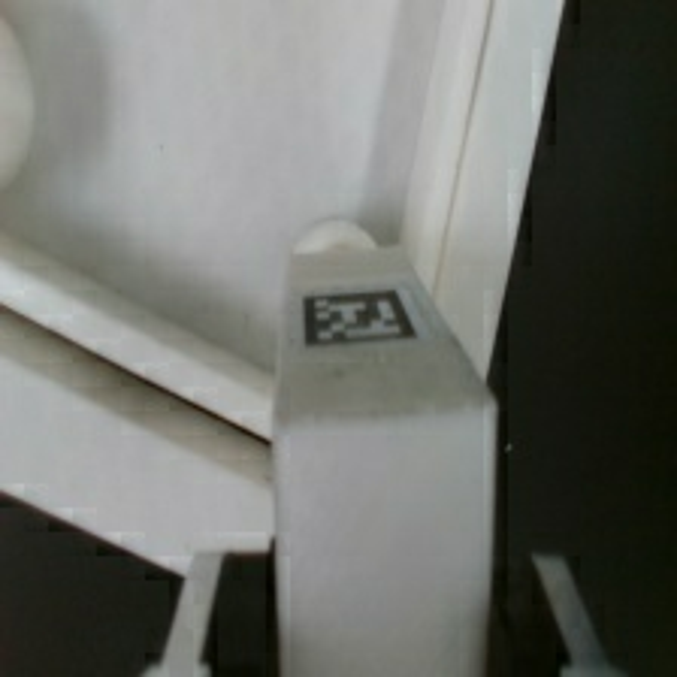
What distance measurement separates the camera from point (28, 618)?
16.1 centimetres

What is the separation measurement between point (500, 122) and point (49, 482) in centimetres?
14.3

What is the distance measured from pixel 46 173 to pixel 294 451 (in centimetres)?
12.8

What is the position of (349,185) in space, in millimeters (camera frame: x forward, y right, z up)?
(165, 2, 29)

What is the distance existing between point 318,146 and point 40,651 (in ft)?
0.444

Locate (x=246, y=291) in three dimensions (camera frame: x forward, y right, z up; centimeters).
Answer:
(16.2, -3.3, 0.8)

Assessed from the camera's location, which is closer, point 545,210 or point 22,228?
point 22,228

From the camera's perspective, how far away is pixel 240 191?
0.523 feet

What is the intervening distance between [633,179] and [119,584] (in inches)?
8.09

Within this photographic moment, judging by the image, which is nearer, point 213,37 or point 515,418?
point 213,37

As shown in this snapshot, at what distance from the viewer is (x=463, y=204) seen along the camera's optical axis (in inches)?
5.72

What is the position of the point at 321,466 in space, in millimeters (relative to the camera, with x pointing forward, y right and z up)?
(64, -3, -10)

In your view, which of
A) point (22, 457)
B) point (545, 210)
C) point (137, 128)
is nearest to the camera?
point (22, 457)

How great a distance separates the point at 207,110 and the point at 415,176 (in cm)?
7.0

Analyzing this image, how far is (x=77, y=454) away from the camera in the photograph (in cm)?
13.5

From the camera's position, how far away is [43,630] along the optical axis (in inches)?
6.39

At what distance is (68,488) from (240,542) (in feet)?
0.160

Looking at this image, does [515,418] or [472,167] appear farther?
[515,418]

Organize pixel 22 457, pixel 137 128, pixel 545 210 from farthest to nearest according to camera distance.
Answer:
pixel 545 210 → pixel 137 128 → pixel 22 457

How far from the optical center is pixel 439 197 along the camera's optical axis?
0.143m

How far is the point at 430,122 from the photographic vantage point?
0.510 ft

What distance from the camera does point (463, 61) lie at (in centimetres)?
14.2

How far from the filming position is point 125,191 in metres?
0.154
